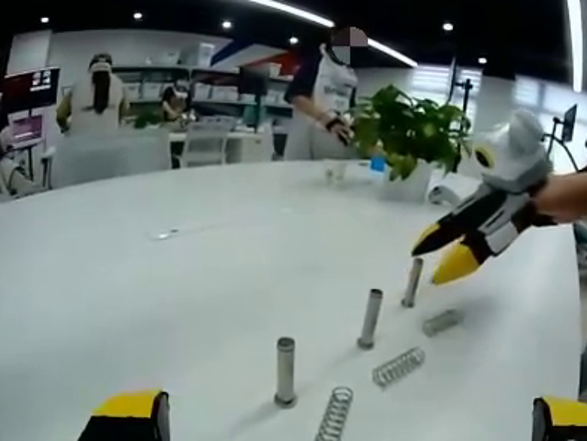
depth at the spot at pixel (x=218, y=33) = 185 inches
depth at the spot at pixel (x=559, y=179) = 9 inches
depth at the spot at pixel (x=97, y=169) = 38 inches
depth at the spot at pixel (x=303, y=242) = 20 inches
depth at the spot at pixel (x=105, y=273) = 14 inches
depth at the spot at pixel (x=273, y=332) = 11 inches
